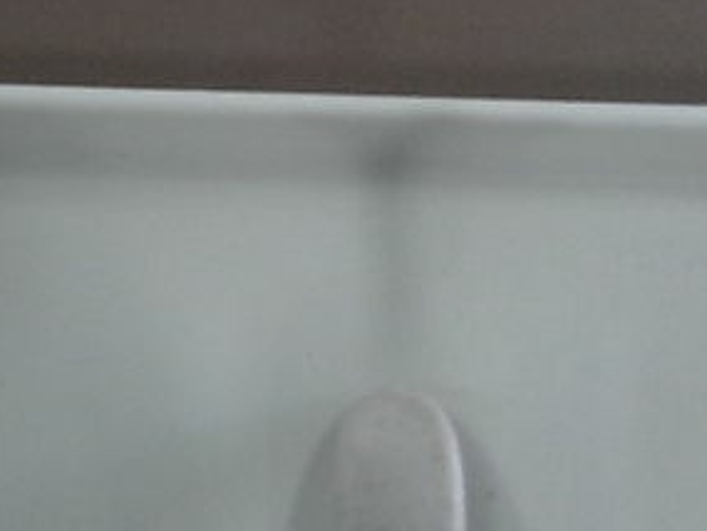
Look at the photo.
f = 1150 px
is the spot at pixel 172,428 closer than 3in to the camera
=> Nope
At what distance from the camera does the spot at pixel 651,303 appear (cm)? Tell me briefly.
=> The distance from the camera to the spot at pixel 651,303 is 17.2cm.
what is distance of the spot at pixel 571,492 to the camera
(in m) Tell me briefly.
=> Along the camera's viewing axis, the spot at pixel 571,492 is 0.171m out.
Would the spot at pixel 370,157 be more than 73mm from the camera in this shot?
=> Yep
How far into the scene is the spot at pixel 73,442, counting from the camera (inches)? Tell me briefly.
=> The spot at pixel 73,442 is at a depth of 6.5in.
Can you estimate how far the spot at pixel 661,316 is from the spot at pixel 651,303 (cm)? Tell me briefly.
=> The distance from the spot at pixel 651,303 to the spot at pixel 661,316 is 0.2cm.
